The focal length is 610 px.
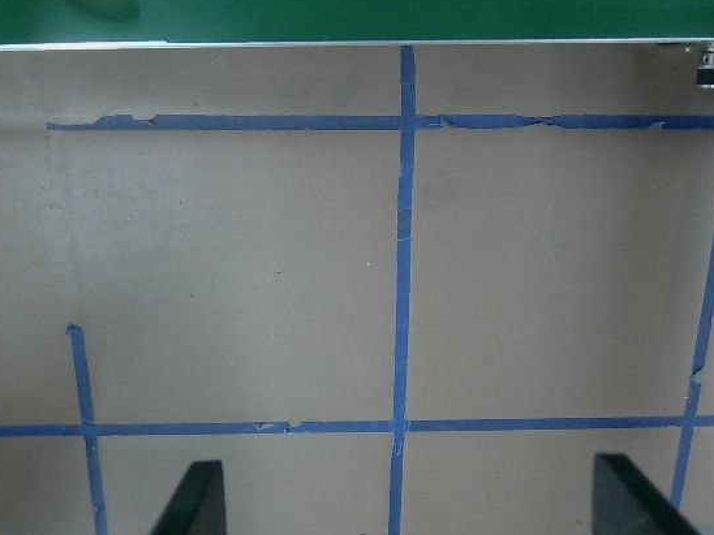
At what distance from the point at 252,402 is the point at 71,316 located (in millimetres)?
151

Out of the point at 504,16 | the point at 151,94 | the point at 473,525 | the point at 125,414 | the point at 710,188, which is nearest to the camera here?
the point at 504,16

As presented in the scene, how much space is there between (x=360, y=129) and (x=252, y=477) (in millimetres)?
293

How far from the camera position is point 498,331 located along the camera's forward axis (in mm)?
469

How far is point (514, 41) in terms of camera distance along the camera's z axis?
0.337 meters

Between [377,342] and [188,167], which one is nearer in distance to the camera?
[188,167]

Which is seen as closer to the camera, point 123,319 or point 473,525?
point 123,319

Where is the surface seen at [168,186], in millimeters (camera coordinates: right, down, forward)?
(-134, -57, 430)

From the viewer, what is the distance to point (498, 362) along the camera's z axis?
18.77 inches

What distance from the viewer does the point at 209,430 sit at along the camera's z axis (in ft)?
1.597

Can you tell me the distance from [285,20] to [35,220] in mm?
239

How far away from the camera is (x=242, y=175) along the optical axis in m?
0.429

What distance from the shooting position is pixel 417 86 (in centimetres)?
41.5

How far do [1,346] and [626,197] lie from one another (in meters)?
0.479

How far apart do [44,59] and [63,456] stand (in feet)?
1.000

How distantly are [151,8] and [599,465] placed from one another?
31.7cm

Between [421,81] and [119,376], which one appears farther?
[119,376]

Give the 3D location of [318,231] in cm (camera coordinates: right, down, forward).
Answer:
(-2.8, -2.7, 44.2)

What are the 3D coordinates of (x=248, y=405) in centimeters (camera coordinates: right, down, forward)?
(-8.6, 10.9, 48.1)

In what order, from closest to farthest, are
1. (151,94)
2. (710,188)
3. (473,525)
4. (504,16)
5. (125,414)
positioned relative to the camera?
(504,16) < (151,94) < (710,188) < (125,414) < (473,525)

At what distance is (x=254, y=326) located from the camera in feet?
1.516

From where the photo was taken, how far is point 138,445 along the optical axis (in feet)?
1.603

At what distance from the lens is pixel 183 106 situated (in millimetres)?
414
